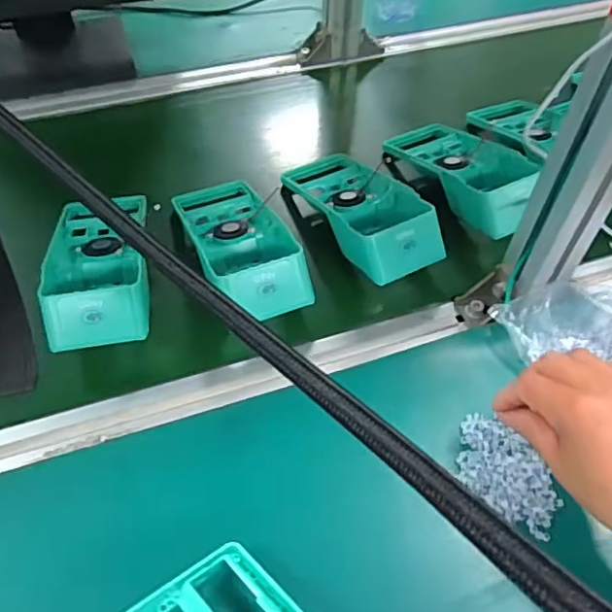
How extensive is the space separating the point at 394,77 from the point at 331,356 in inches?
17.75

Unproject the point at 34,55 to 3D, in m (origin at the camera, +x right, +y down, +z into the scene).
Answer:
(-0.358, -0.330, 0.762)

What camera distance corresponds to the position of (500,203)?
536 millimetres

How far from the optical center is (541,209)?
0.438 metres

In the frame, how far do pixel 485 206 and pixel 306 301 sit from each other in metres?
0.199

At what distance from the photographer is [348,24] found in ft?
2.430

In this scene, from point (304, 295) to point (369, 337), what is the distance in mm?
67

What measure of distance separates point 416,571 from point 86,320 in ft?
1.005

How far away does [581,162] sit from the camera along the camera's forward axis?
387 millimetres

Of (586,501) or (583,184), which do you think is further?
(583,184)

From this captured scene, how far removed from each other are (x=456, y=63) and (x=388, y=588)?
2.101 ft

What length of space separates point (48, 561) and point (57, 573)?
0.036 feet

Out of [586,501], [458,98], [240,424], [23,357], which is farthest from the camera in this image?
[458,98]

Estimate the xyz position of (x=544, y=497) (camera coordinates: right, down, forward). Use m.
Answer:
(0.170, 0.137, 0.412)

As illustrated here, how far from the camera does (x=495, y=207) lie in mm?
540

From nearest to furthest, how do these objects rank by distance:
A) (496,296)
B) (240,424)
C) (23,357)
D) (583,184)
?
(23,357)
(583,184)
(240,424)
(496,296)

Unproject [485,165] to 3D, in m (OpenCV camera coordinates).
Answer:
(0.189, -0.148, 0.610)

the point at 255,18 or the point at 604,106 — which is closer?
the point at 604,106

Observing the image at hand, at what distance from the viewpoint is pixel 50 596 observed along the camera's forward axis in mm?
372

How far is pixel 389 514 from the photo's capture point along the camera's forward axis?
0.409 m

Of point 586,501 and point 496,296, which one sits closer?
point 586,501

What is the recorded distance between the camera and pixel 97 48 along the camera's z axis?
795 millimetres

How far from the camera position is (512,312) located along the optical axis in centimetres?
48.3
